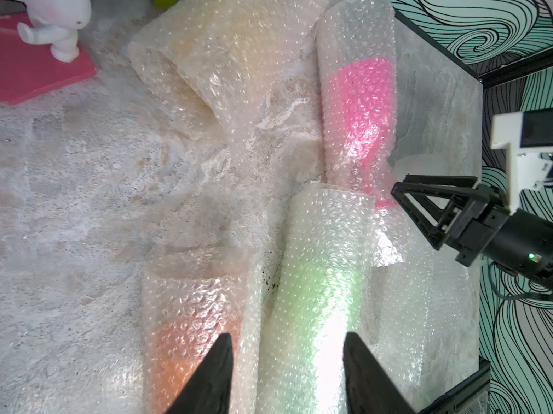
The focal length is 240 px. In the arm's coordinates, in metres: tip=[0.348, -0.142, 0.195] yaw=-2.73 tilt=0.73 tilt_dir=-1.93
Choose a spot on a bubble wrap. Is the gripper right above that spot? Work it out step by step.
Bubble wrap: at (201, 296)
Where the gripper would land: (217, 279)
Offset right in the picture ≈ -0.011 m
Offset up in the picture ≈ -0.010 m
Picture right, in the arm's axes = (cos(yaw), sin(yaw)) = (cos(-2.73), sin(-2.73)) = (-0.916, -0.400)
Picture up, in the arm's axes = (-sin(yaw), cos(yaw)) = (0.400, -0.916)
Move = offset right × picture right + offset up × picture up = -0.011 × (-0.916, -0.400) + (-0.010) × (0.400, -0.916) = (0.006, 0.014) m
New position = tip + move = (0.348, -0.142) + (0.006, 0.014) = (0.354, -0.128) m
Distance to move = √(0.006² + 0.014²) = 0.015 m
Lined up (within 0.02 m)? 0.015 < 0.02, so yes
